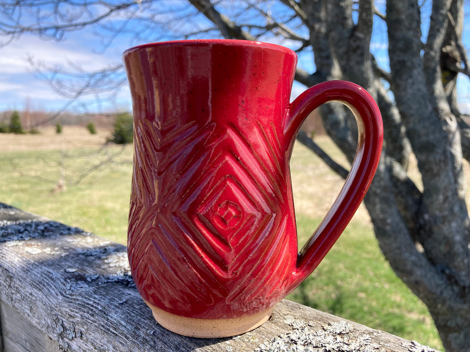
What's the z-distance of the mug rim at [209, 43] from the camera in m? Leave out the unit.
0.19

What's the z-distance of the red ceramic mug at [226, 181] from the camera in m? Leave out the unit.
0.20

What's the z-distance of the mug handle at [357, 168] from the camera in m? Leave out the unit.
0.23

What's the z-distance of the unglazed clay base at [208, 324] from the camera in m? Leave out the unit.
0.22

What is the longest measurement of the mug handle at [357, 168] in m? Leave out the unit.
0.10

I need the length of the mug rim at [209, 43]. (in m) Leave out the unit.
0.07

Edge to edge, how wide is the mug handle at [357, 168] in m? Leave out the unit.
0.04

